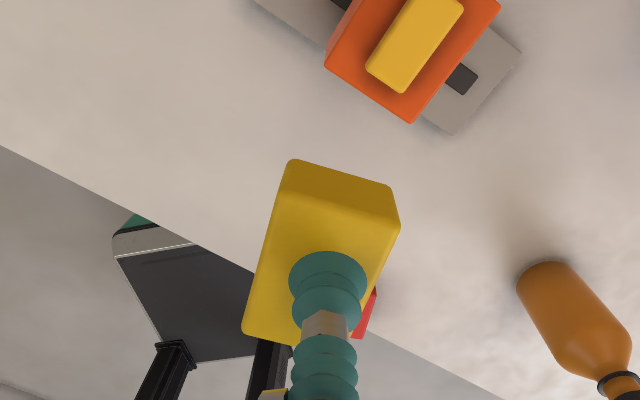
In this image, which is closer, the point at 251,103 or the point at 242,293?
the point at 251,103

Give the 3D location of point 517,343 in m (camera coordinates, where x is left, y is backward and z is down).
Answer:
(-0.211, -0.413, 0.153)

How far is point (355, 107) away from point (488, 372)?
1.116ft

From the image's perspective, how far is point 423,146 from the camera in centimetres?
31.4

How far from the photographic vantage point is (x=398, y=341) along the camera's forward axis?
418mm

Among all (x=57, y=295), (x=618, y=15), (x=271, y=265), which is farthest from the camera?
(x=57, y=295)

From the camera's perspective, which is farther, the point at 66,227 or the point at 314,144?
the point at 66,227

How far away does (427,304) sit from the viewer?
15.44 inches

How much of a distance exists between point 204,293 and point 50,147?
0.931 metres

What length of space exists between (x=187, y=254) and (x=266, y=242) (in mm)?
1077

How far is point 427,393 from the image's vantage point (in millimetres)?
1750

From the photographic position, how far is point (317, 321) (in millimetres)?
100

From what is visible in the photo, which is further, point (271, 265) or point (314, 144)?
point (314, 144)

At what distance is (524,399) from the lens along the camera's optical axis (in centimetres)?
45.6

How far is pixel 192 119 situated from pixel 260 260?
22.3cm

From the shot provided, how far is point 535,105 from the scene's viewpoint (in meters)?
0.295

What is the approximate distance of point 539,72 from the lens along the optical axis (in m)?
0.284

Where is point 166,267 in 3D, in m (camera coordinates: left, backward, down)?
(0.454, -1.145, 0.200)

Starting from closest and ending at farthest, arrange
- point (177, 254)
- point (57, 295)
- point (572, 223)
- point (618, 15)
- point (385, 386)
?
1. point (618, 15)
2. point (572, 223)
3. point (177, 254)
4. point (57, 295)
5. point (385, 386)

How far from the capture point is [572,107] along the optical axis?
29.5 cm

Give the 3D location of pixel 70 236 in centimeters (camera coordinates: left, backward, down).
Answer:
(91.1, -141.2, 13.3)

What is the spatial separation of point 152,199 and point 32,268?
1.515 metres

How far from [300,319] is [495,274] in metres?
0.316
